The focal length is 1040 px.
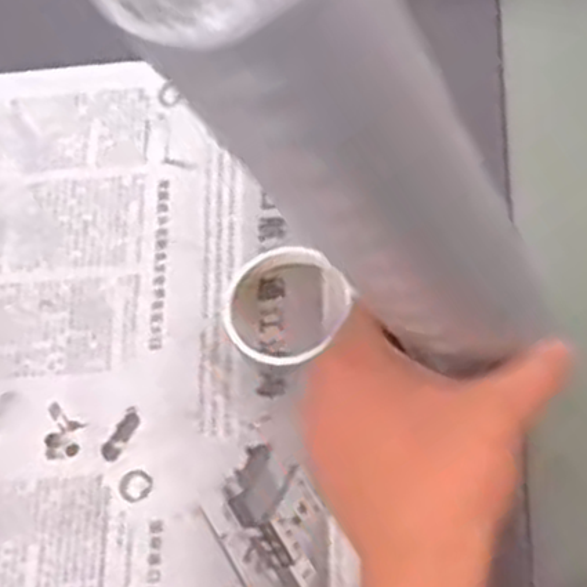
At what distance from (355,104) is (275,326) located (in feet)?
0.86

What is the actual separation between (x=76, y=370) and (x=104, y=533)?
86 mm

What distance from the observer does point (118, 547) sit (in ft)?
1.67

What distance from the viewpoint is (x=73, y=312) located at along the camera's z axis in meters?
0.57

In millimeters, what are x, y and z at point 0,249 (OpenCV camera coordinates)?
(-153, -23, 583)

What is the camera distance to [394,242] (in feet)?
1.14

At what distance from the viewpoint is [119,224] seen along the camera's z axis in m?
0.58

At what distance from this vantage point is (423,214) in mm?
342

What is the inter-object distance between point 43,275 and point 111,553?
0.508 feet

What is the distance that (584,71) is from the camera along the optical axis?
613 mm

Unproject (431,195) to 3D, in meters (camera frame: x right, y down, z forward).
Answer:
(0.046, -0.032, 0.342)

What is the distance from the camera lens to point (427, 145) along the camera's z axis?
0.33 m

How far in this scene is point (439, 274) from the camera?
1.204ft

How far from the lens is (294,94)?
281mm

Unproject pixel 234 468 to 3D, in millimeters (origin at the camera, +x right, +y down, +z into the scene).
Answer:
(-28, 85, 516)

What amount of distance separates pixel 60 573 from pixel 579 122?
1.252 ft

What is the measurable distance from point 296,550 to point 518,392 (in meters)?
0.15
